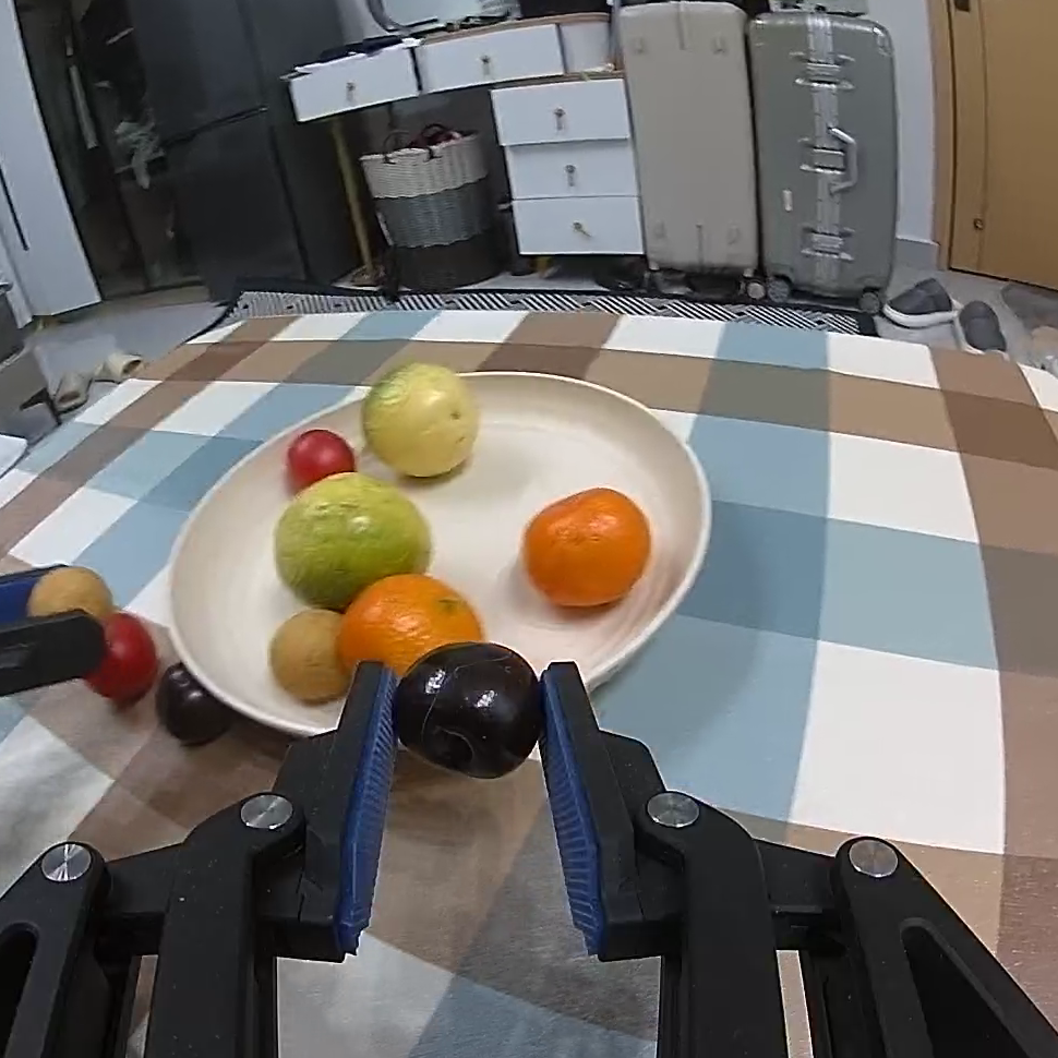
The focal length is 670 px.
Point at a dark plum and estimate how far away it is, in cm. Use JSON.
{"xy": [469, 712], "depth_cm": 10.9}
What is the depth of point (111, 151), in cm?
205.0
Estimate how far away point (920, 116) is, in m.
1.316
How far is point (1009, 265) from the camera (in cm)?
142.8
